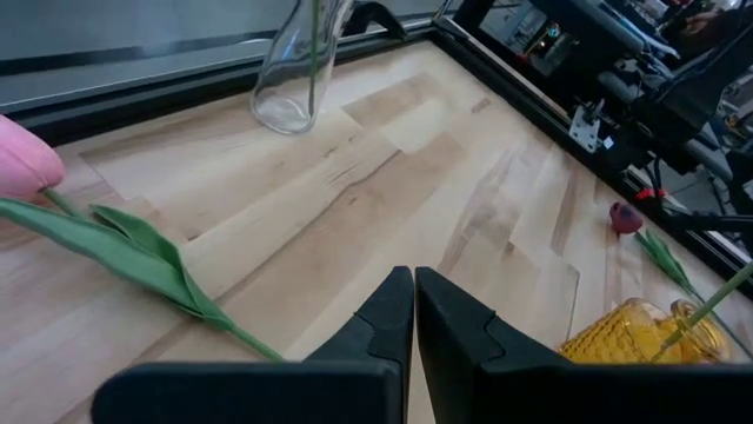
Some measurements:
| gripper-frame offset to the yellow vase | 161 mm right, 117 mm down, 124 mm forward |
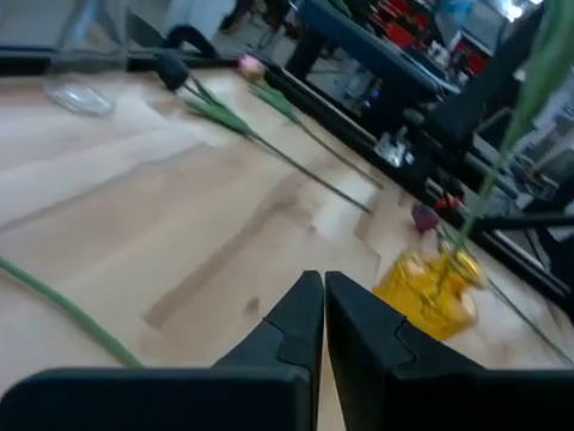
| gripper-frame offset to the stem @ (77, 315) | 120 mm left, 60 mm down, 73 mm forward |
